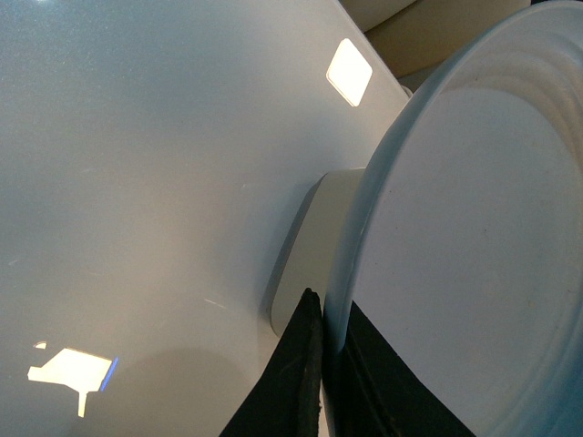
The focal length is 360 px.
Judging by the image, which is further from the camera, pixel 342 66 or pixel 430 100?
pixel 342 66

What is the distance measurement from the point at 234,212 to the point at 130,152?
0.438ft

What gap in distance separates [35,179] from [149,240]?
4.51 inches

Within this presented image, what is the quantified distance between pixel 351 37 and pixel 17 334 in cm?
58.0

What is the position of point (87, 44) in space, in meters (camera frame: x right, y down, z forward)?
(-0.195, -0.172, 0.346)

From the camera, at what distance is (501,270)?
158mm

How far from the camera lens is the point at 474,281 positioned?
147 millimetres

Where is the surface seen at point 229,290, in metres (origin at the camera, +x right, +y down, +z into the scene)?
(-0.074, 0.081, 0.435)

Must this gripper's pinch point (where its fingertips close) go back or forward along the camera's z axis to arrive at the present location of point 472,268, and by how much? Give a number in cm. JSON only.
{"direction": "forward", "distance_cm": 4.4}

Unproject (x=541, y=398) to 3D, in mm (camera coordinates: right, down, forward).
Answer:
(126, 88, 181)

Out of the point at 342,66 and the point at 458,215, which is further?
the point at 342,66

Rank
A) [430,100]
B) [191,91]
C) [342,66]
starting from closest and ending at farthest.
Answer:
1. [430,100]
2. [191,91]
3. [342,66]

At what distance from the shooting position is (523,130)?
151mm

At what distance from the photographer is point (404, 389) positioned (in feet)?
0.216

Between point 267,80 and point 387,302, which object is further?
point 267,80

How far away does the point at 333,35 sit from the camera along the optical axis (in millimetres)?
555

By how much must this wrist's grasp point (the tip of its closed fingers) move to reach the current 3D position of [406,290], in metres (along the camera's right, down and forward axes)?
(0.031, 0.002, 0.024)

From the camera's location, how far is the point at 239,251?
44.5 centimetres

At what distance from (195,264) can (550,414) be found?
33.5 centimetres

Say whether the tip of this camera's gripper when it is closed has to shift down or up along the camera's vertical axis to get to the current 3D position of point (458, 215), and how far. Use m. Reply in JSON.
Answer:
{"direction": "up", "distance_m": 0.024}

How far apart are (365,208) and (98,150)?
1.122 ft

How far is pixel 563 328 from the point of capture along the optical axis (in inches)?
7.40

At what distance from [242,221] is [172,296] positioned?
0.394 ft

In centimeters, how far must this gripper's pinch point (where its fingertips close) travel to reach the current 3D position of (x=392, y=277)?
3.2

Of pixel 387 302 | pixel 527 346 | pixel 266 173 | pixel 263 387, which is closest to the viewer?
pixel 263 387

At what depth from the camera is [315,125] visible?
1.730ft

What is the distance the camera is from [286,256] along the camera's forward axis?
488mm
